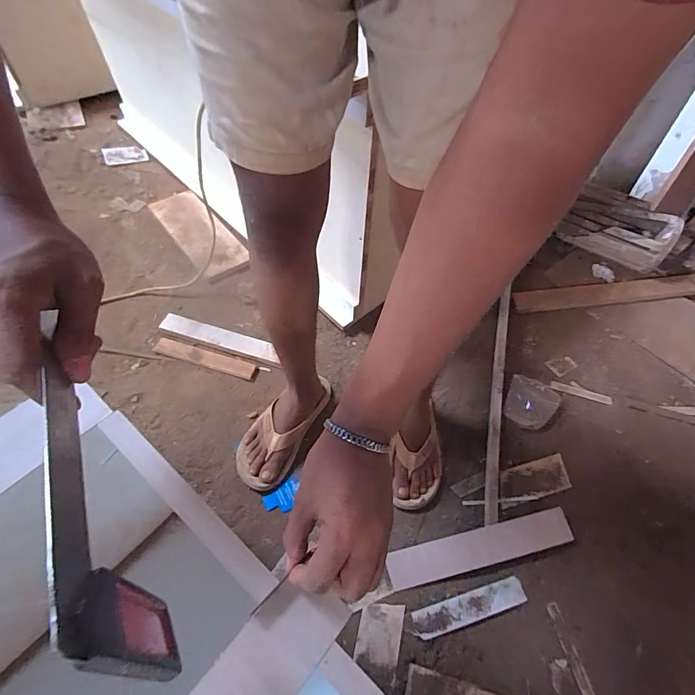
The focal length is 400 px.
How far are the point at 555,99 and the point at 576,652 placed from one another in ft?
2.755

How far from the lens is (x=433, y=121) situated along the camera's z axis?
1.298 feet

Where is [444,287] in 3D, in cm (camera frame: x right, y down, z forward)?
(6.4, -4.0, 26.2)

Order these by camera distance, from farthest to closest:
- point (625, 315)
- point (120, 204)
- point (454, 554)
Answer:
1. point (120, 204)
2. point (625, 315)
3. point (454, 554)

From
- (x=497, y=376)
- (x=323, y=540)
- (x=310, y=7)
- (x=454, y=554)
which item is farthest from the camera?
(x=497, y=376)

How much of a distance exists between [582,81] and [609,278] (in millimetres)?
1267

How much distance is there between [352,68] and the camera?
440 mm

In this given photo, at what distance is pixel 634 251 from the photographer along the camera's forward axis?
123.1cm

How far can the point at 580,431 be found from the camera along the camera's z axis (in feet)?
3.132

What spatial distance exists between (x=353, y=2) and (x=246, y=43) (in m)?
0.134

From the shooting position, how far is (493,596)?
2.323 ft

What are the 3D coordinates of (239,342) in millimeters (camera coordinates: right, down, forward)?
(-272, -13, 996)

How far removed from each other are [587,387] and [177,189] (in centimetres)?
143.9

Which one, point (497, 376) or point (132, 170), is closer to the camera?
point (497, 376)

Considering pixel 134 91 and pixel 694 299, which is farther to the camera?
pixel 134 91

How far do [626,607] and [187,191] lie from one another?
1594 millimetres

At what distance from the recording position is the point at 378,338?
30.1 centimetres

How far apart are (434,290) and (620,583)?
83.5 cm

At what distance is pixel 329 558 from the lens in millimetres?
280

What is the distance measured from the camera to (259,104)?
15.28 inches

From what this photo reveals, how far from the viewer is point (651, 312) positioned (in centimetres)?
118.5

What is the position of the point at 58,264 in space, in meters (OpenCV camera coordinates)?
(-0.183, -0.053, 0.251)

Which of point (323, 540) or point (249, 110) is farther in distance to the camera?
point (249, 110)
